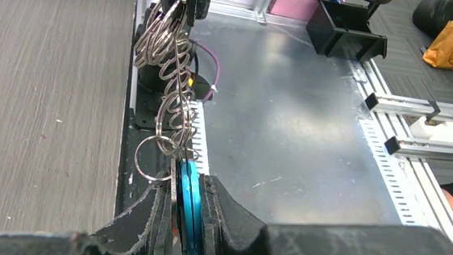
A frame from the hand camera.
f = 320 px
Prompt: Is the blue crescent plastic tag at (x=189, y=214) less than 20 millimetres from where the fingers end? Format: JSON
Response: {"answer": false}

